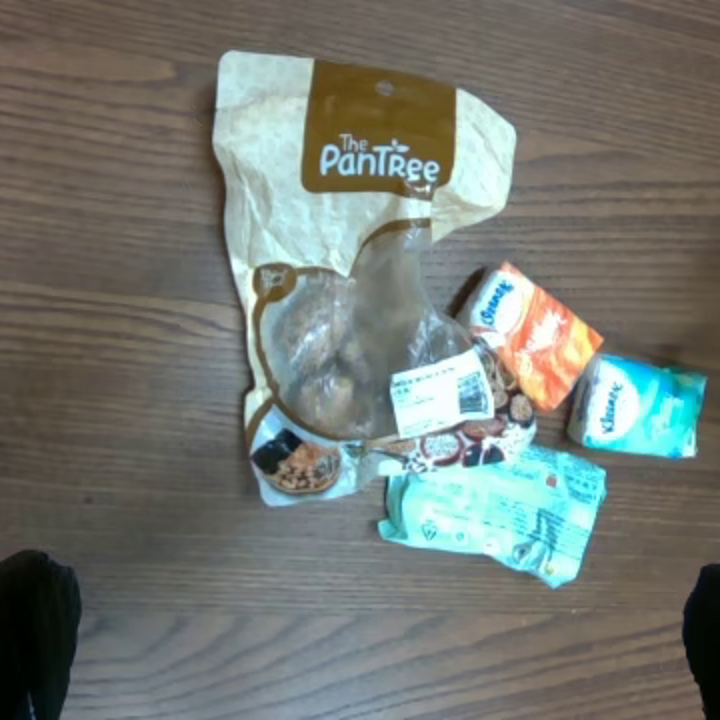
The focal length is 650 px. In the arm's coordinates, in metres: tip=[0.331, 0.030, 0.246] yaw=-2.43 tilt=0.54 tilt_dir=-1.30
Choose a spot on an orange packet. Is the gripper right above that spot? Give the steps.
Orange packet: pixel (521, 321)
Spot straight below the gripper: (253, 441)
Gap right in the image ≈ 0.139 m
Gap up in the image ≈ 0.063 m
Image right, in the arm's axes = (cos(yaw), sin(yaw)) = (cos(-2.43), sin(-2.43)) = (-0.757, -0.653)
Image up, in the arm's axes = (-sin(yaw), cos(yaw)) = (0.653, -0.757)
Move = gap right × image right + gap up × image up = 0.139 × (-0.757, -0.653) + 0.063 × (0.653, -0.757) = (-0.064, -0.138) m
Target = tip + move = (0.331, 0.030) + (-0.064, -0.138) = (0.267, -0.108) m
Distance to move = √((-0.064)² + (-0.138)²) = 0.152 m
Lined up (within 0.02 m)? 0.152 ≥ 0.02, so no
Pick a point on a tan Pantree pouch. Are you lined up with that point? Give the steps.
Tan Pantree pouch: pixel (365, 153)
Spot straight below the gripper: (253, 441)
Gap right in the image ≈ 0.043 m
Gap up in the image ≈ 0.131 m
Image right, in the arm's axes = (cos(yaw), sin(yaw)) = (cos(-2.43), sin(-2.43)) = (-0.757, -0.653)
Image up, in the arm's axes = (-sin(yaw), cos(yaw)) = (0.653, -0.757)
Move = gap right × image right + gap up × image up = 0.043 × (-0.757, -0.653) + 0.131 × (0.653, -0.757) = (0.053, -0.127) m
Target = tip + move = (0.331, 0.030) + (0.053, -0.127) = (0.384, -0.097) m
Distance to move = √(0.053² + (-0.127)²) = 0.138 m
Lined up (within 0.02 m)? 0.138 ≥ 0.02, so no
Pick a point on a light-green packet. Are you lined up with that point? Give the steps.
Light-green packet: pixel (507, 511)
Spot straight below the gripper: (253, 441)
Gap right in the image ≈ 0.132 m
Gap up in the image ≈ -0.038 m
Image right, in the arm's axes = (cos(yaw), sin(yaw)) = (cos(-2.43), sin(-2.43)) = (-0.757, -0.653)
Image up, in the arm's axes = (-sin(yaw), cos(yaw)) = (0.653, -0.757)
Move = gap right × image right + gap up × image up = 0.132 × (-0.757, -0.653) + (-0.038) × (0.653, -0.757) = (-0.125, -0.057) m
Target = tip + move = (0.331, 0.030) + (-0.125, -0.057) = (0.206, -0.027) m
Distance to move = √((-0.125)² + (-0.057)²) = 0.137 m
Lined up (within 0.02 m)? 0.137 ≥ 0.02, so no
